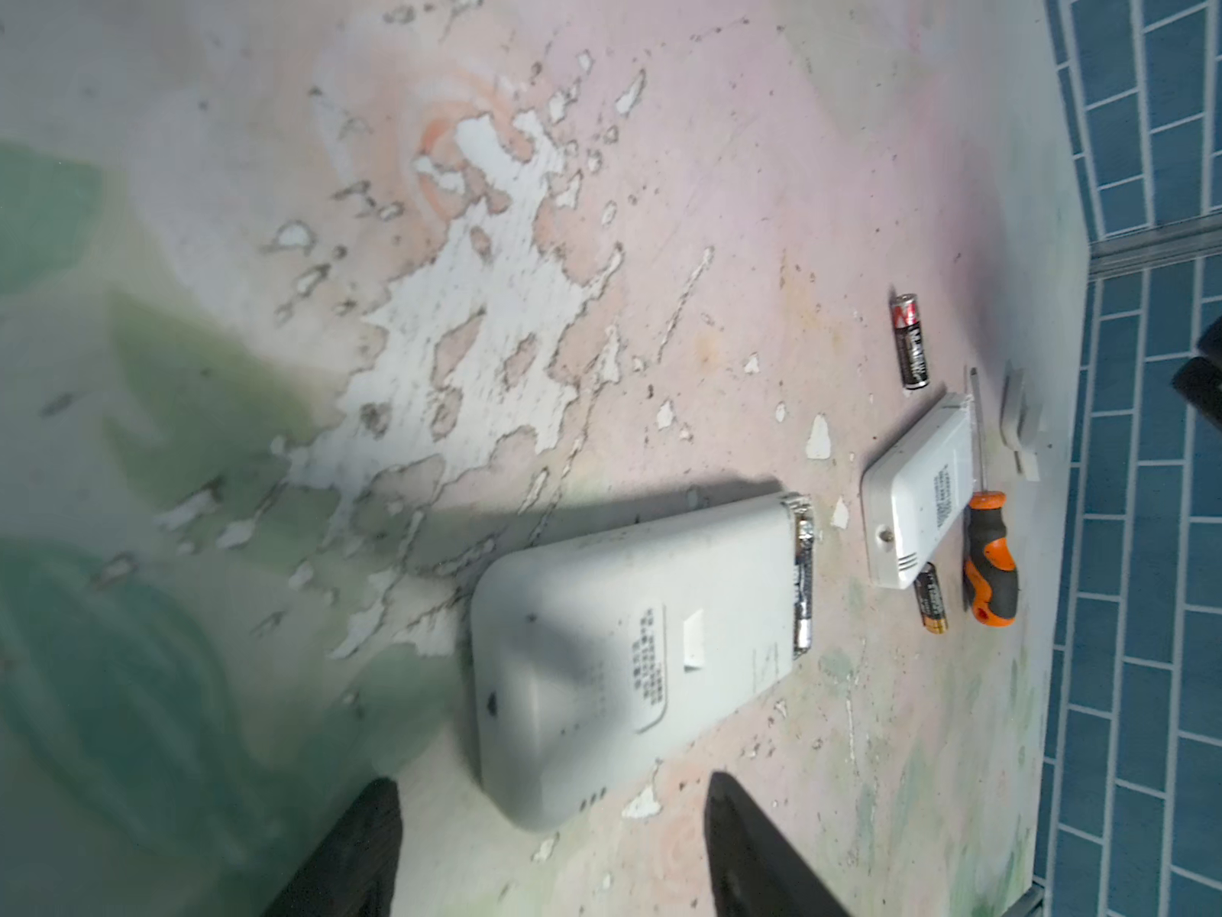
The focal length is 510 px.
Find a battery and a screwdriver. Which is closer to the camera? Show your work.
Battery: at (905, 303), depth ≈ 23.7 cm
Screwdriver: at (991, 575), depth ≈ 32.1 cm
Depths: 23.7 < 32.1
Closer to the camera: battery
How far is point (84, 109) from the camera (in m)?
0.069
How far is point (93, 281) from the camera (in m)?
0.070
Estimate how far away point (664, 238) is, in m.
0.142
